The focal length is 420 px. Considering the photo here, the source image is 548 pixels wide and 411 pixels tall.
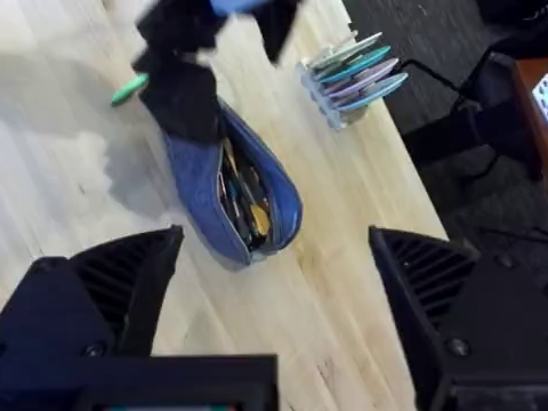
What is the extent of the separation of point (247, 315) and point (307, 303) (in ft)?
0.310

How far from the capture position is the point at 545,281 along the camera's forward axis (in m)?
2.406

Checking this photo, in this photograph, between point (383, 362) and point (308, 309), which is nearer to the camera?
point (308, 309)

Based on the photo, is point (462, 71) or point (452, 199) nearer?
point (452, 199)

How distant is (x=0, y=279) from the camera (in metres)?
0.408

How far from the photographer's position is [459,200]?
7.213 ft

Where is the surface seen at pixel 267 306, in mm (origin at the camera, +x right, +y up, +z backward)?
(-8, -133, -550)

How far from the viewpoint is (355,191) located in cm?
66.9

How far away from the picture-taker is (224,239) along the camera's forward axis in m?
0.497

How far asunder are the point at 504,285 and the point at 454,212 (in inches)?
86.82

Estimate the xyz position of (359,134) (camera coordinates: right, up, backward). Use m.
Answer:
(0.142, 0.120, -0.699)

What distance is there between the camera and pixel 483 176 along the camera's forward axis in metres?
2.210

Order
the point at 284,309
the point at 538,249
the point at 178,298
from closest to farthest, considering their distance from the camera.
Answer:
the point at 178,298, the point at 284,309, the point at 538,249

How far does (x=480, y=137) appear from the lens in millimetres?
1476

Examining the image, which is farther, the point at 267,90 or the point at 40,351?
the point at 267,90

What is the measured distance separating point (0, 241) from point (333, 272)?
0.417 m

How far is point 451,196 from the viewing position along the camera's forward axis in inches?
85.38

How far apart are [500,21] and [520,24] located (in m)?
0.186

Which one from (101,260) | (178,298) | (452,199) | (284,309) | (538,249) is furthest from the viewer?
(538,249)

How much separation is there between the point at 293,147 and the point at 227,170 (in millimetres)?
146

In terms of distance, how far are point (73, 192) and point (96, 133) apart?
0.247 feet

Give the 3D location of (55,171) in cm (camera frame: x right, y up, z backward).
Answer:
(-23.7, 3.7, -45.2)

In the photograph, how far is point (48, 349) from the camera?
10.5 cm
